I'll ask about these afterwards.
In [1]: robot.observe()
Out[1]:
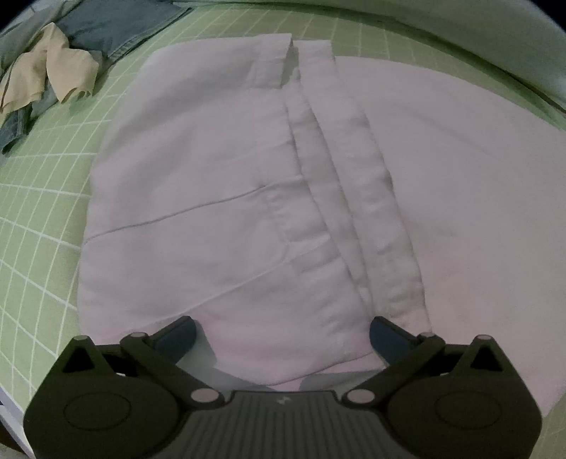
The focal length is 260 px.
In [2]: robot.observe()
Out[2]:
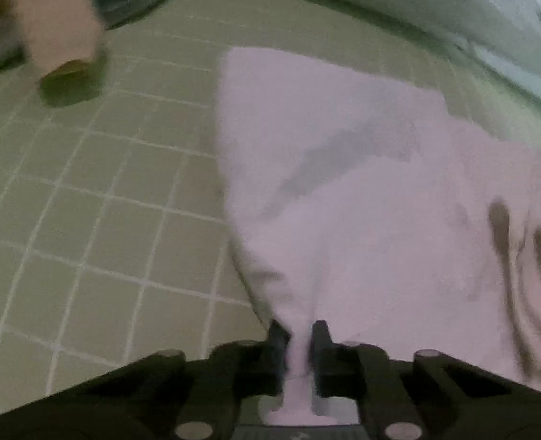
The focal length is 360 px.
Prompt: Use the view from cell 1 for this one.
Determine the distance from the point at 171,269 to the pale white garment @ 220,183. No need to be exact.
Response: Just about 6 cm.

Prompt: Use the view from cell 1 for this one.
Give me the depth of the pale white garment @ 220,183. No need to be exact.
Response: Looks like 15 cm.

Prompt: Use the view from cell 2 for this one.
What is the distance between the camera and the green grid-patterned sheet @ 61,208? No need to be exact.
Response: It's about 20 cm away.

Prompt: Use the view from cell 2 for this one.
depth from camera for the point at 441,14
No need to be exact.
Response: It's roughly 37 cm from the lens.

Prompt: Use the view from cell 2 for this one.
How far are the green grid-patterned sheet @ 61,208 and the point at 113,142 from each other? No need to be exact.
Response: They're about 6 cm apart.

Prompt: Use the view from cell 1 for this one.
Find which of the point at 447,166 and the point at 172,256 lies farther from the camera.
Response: The point at 447,166 is deeper.

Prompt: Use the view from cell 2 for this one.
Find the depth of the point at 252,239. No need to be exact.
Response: That's 17 cm.

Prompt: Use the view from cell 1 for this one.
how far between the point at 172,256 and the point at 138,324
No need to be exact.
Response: Somewhere around 4 cm.

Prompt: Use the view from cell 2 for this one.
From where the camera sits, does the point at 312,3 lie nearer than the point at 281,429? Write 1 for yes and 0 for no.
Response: 0

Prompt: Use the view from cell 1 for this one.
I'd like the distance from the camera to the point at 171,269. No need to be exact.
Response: Depth: 14 cm.

